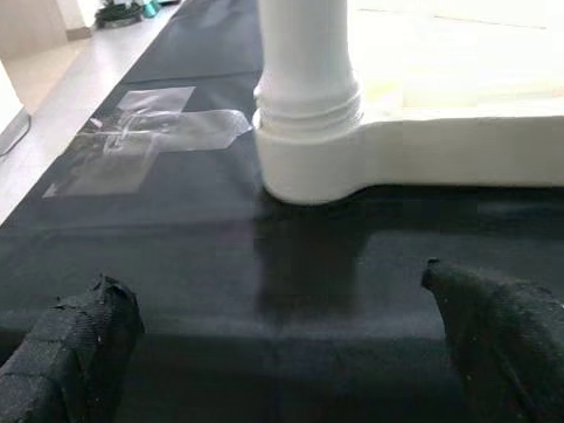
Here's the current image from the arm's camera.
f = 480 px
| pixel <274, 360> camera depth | 18.9cm |
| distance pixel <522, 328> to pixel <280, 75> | 17.8cm |
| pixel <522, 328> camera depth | 7.3cm |
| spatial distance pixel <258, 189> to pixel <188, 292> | 8.5cm |
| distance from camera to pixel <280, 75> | 22.7cm |
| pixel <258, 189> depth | 27.5cm |
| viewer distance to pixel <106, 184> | 29.7cm |
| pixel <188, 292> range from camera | 21.1cm |
